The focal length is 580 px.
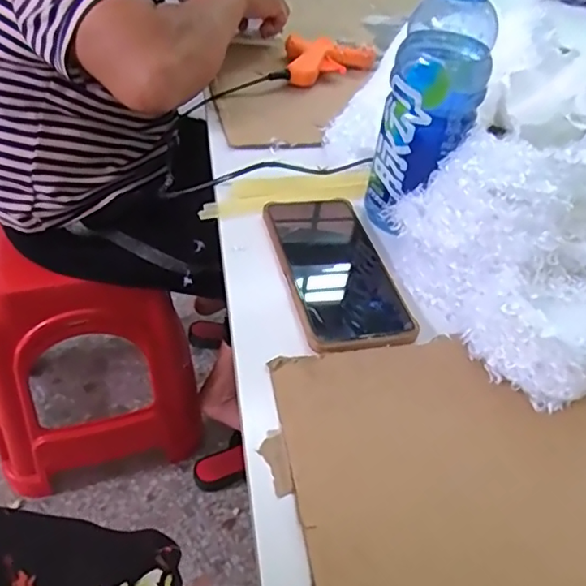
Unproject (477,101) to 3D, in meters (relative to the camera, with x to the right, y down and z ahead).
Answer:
(0.139, -0.145, 0.434)

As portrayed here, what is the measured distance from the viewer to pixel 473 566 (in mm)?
289

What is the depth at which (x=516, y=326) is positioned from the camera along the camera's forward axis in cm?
36.4

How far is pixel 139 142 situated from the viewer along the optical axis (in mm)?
826

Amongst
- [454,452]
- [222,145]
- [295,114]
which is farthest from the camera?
[295,114]

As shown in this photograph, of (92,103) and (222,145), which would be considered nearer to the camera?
(222,145)

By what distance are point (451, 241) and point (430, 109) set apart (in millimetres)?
98

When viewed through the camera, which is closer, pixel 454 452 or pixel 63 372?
pixel 454 452

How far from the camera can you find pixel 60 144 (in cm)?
75.9

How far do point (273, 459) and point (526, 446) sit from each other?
151 millimetres

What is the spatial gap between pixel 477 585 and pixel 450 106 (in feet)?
1.013

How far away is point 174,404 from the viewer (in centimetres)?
107.3

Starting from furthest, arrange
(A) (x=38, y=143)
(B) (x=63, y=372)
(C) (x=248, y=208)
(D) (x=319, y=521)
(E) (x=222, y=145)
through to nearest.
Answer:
(B) (x=63, y=372), (A) (x=38, y=143), (E) (x=222, y=145), (C) (x=248, y=208), (D) (x=319, y=521)

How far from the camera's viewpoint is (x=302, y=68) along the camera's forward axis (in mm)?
703

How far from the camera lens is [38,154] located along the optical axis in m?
0.746

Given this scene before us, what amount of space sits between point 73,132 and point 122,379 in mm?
726

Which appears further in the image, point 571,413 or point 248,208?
point 248,208

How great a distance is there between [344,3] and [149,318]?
0.667 meters

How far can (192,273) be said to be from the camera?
857 mm

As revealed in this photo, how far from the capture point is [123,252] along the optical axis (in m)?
0.833

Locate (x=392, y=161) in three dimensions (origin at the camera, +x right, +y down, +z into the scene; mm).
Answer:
(80, -106, 465)

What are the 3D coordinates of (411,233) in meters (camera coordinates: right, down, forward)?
(0.089, -0.045, 0.432)

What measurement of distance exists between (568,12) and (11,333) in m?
1.194
